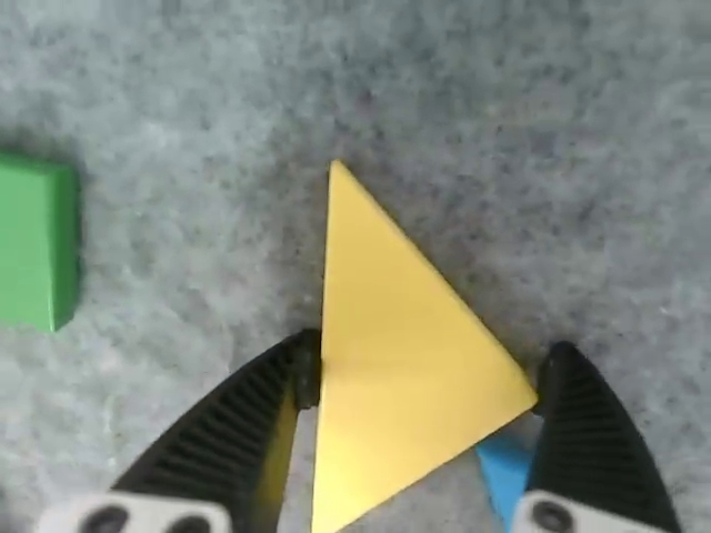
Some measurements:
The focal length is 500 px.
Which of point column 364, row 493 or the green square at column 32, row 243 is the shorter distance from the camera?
the green square at column 32, row 243
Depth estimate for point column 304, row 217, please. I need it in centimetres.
10.8 centimeters
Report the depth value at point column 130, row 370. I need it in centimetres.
12.5 centimeters
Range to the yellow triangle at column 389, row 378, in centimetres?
11.3 centimeters
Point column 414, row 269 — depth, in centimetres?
10.3 centimeters
